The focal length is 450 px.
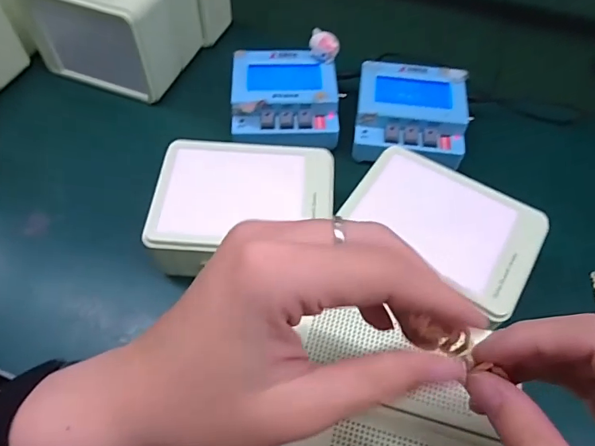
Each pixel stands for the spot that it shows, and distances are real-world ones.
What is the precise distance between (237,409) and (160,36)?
0.415 m

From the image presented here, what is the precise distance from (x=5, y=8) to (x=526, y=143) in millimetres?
557

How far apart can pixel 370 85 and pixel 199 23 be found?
0.703ft

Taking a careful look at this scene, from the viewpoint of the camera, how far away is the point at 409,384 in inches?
5.66

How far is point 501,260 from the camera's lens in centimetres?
32.2

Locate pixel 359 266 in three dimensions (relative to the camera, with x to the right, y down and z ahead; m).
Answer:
(0.019, 0.013, 0.137)

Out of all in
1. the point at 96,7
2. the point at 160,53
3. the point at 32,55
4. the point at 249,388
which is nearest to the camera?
the point at 249,388

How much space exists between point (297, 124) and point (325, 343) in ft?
0.816

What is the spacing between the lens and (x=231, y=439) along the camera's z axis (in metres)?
0.137

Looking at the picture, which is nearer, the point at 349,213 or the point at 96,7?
the point at 349,213

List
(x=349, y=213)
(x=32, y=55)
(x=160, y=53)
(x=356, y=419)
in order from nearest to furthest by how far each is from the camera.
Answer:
(x=356, y=419), (x=349, y=213), (x=160, y=53), (x=32, y=55)

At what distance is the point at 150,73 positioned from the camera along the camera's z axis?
45.0cm

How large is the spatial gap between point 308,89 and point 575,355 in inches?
13.60

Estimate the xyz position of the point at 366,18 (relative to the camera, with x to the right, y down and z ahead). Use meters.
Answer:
(0.111, -0.330, 0.727)

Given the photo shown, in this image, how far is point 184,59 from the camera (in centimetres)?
50.3

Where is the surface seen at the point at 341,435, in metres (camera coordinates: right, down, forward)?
(0.021, 0.101, 0.215)

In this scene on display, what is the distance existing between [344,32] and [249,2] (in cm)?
16.0

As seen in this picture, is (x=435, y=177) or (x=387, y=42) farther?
(x=387, y=42)

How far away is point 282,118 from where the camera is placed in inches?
16.86

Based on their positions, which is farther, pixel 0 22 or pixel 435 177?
pixel 0 22

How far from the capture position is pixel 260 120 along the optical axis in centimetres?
42.7

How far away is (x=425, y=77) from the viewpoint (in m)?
0.445

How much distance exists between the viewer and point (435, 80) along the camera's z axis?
44.2 centimetres
